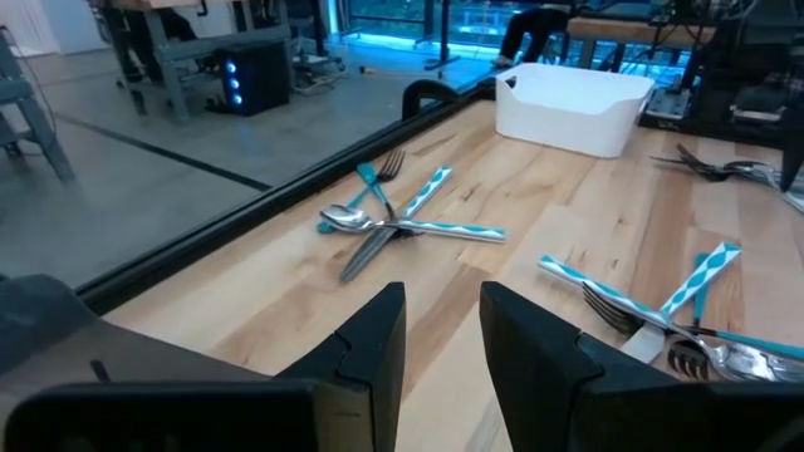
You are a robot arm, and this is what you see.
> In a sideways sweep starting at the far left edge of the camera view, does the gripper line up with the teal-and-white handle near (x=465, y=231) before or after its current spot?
after
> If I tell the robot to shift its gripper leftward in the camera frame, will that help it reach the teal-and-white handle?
no
